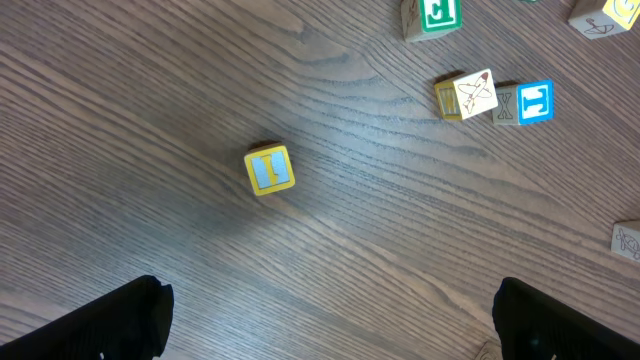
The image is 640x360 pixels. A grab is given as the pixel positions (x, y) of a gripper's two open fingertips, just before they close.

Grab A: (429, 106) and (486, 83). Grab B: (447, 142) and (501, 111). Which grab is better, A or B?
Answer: A

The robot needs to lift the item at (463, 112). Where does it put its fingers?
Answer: [[441, 47], [479, 134]]

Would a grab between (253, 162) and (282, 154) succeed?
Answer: No

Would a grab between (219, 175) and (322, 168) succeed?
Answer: Yes

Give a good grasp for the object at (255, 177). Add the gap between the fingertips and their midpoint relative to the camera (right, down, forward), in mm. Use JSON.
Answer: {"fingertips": [[237, 173], [303, 156]], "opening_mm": 52, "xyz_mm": [-39, -12, 248]}

